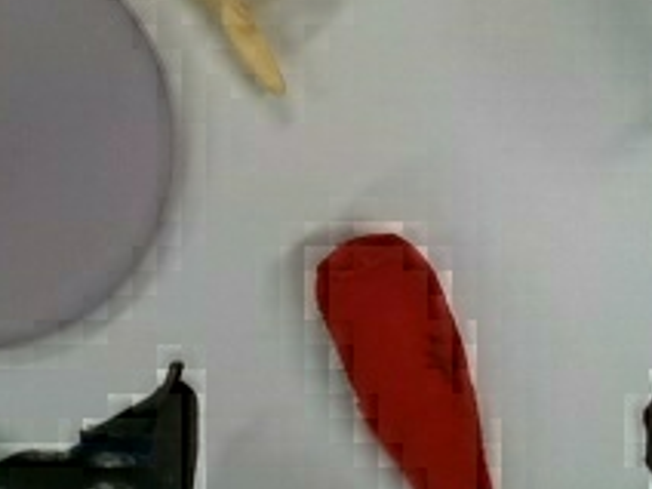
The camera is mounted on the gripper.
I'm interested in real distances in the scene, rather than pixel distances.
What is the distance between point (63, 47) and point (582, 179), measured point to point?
About 30.4 cm.
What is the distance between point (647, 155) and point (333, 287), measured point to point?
About 20.4 cm.
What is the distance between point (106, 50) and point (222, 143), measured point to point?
About 8.4 cm.
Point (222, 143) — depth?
About 53.5 cm.
